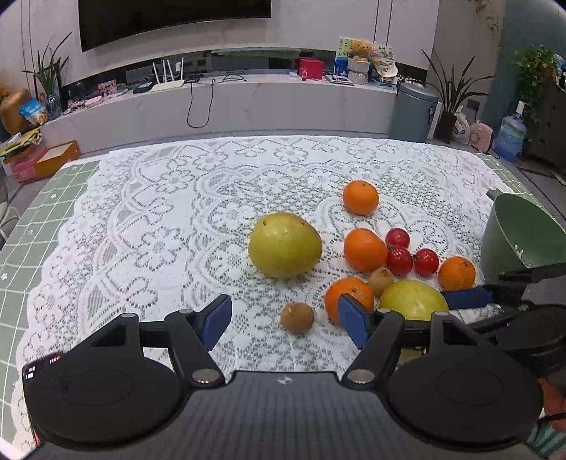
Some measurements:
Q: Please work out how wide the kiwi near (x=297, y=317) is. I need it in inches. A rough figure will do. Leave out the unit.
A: 1
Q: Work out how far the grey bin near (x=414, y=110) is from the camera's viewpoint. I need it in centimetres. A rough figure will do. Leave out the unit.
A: 124
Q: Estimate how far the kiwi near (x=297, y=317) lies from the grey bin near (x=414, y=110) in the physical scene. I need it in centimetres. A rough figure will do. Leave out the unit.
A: 149
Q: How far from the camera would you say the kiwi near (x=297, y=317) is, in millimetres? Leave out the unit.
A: 209
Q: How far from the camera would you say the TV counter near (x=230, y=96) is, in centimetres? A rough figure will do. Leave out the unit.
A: 129
